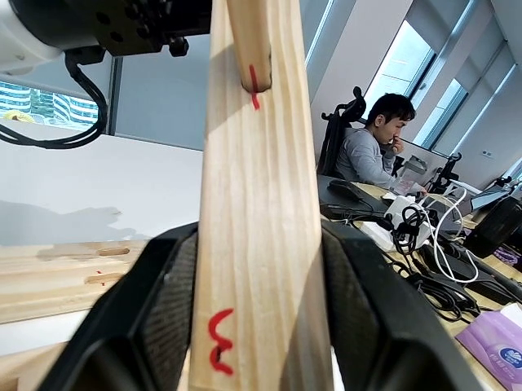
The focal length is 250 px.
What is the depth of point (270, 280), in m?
0.078
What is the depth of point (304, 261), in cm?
8.0
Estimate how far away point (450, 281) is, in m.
0.513
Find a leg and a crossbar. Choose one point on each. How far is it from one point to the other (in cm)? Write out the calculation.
Leg: at (256, 213), depth ≈ 8.5 cm
Crossbar: at (249, 37), depth ≈ 8.3 cm
Gap in the image plane ≈ 5.9 cm
Depth gap = 8.5 - 8.3 = 0.2 cm
Distance = √(gap in the image plane² + depth gap²) = √(5.9² + 0.2²) = 5.9 cm
